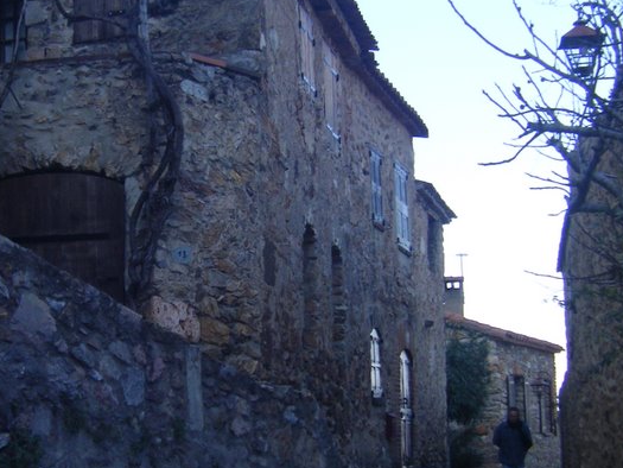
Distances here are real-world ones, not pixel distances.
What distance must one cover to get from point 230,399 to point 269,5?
517 centimetres

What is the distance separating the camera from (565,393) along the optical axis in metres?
15.7

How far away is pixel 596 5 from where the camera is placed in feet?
22.5

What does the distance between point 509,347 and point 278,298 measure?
49.1 feet

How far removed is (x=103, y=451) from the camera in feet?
18.8

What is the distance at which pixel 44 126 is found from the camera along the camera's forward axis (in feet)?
33.5

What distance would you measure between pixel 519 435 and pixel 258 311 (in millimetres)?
6880

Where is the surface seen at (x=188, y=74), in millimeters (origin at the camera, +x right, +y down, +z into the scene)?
(-1060, -1371, 10126)

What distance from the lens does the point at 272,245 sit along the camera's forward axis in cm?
1098

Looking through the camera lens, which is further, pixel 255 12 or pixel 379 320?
pixel 379 320

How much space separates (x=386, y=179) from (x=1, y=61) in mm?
7033

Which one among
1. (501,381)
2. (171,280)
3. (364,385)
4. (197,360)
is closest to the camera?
(197,360)

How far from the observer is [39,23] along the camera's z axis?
11039 mm

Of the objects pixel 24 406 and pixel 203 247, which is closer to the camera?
pixel 24 406

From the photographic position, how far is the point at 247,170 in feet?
34.1

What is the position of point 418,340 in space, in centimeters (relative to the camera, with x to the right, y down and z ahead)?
(164, 164, 1848)

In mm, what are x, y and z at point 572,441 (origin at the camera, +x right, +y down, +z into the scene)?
(3228, 2568, 14948)

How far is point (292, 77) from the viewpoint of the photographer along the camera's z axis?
39.4 ft

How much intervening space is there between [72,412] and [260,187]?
526 centimetres

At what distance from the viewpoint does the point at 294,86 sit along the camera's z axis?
12123 mm

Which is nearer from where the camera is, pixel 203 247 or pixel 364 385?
pixel 203 247

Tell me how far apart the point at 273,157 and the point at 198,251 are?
1630 mm

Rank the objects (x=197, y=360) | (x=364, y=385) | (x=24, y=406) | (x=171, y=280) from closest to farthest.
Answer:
(x=24, y=406)
(x=197, y=360)
(x=171, y=280)
(x=364, y=385)
